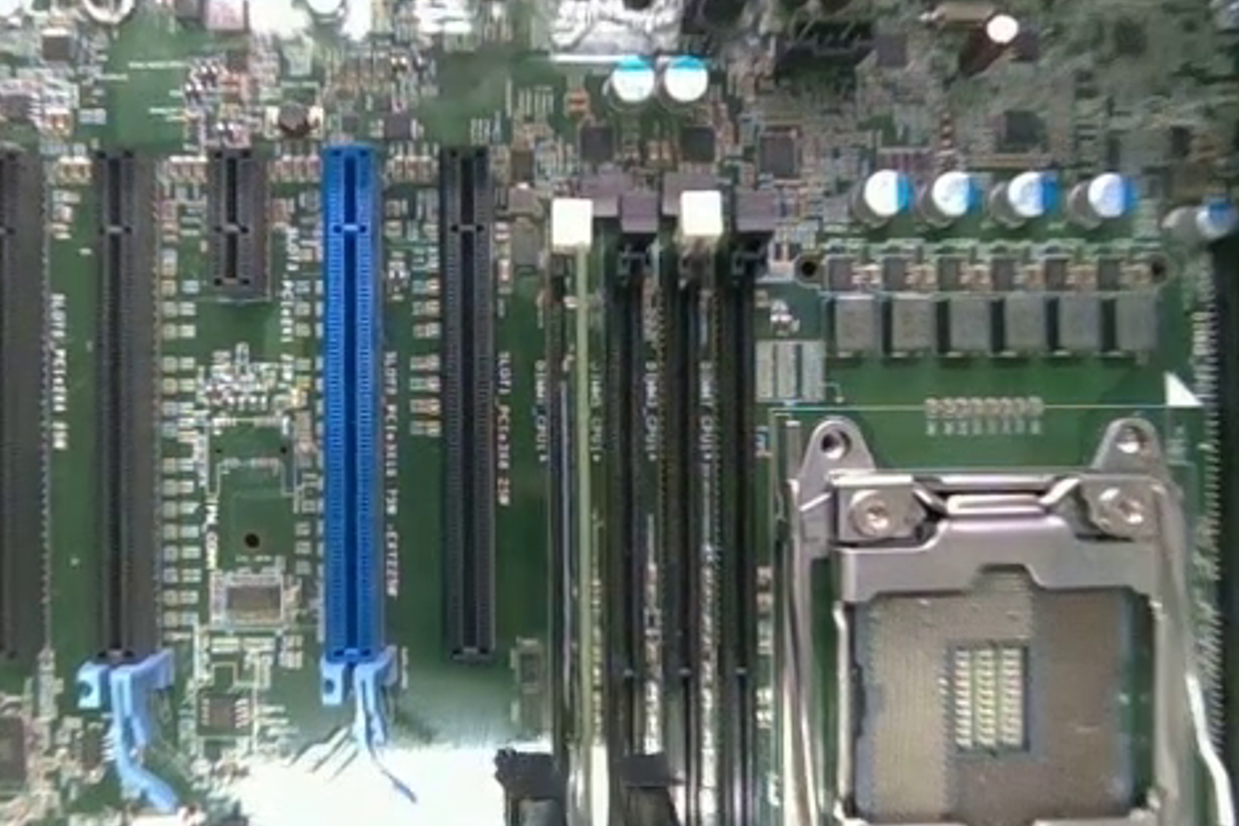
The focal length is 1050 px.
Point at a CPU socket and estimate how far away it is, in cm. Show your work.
Location: (999, 681)
Edge pixels: (782, 660), (1195, 660)
Apparent span = 1195 − 782 = 413 px
Real span ≈ 7.6 cm
Distance from the camera = focal length × real span ÷ apparent span = 1050 × 7.6 ÷ 413 = 19.3 cm
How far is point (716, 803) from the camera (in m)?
0.189
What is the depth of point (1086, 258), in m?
0.194
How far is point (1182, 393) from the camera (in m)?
0.194
